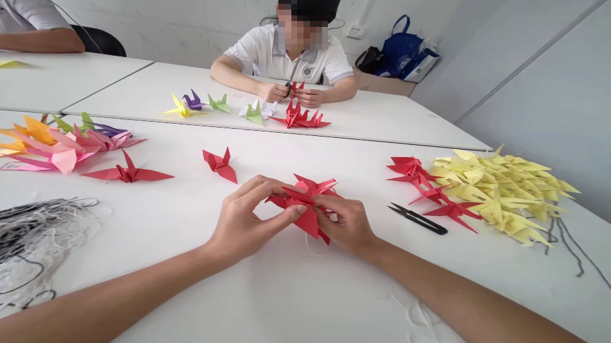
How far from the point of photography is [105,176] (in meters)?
0.284

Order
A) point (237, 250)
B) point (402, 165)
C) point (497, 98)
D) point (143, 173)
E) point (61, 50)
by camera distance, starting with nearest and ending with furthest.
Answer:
1. point (237, 250)
2. point (143, 173)
3. point (402, 165)
4. point (61, 50)
5. point (497, 98)

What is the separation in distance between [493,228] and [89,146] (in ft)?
2.502

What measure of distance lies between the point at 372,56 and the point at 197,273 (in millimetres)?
2082

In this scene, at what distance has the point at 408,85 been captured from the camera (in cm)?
183.2

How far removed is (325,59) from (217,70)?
0.459 meters

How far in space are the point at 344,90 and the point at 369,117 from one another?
206 millimetres

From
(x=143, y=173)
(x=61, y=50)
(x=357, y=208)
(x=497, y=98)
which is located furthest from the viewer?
(x=497, y=98)

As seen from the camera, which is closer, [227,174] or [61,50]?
[227,174]

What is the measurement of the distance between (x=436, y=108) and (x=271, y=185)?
1.887 meters

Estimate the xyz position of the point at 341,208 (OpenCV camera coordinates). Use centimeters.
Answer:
(4.3, 6.0, 25.4)

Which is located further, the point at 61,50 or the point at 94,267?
the point at 61,50

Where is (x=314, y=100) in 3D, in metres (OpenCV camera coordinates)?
(0.026, -0.318, 0.684)

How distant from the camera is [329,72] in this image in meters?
0.887

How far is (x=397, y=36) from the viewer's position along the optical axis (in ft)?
5.088

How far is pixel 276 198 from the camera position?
9.37 inches

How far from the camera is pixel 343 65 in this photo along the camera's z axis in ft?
2.802

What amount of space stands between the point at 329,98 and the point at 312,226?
71.9 centimetres

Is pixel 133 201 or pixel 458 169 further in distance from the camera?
pixel 458 169

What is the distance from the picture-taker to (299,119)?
0.569 metres

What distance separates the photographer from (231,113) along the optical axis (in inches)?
21.46

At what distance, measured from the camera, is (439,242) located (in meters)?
0.370

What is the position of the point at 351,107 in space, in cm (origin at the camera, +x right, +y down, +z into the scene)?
(18.4, -34.9, 84.6)
